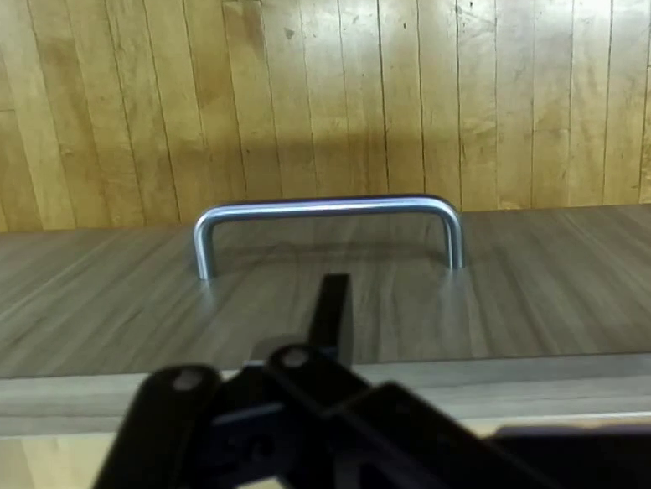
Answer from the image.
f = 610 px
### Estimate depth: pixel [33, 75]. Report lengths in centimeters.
105.4 cm

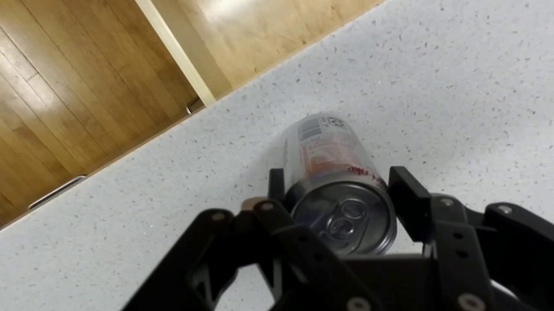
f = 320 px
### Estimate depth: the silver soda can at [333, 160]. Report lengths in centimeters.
16.3 cm

